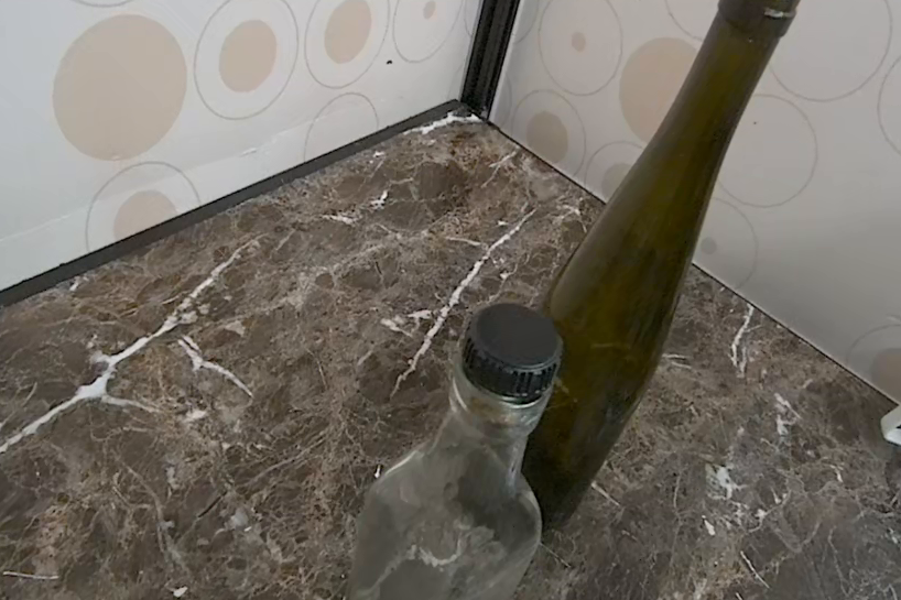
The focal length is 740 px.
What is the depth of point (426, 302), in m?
0.61
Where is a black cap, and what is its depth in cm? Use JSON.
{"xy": [514, 342], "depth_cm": 21.0}
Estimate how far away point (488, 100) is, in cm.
87.8
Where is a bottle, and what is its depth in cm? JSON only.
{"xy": [448, 526], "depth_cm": 25.1}
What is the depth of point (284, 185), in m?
0.67
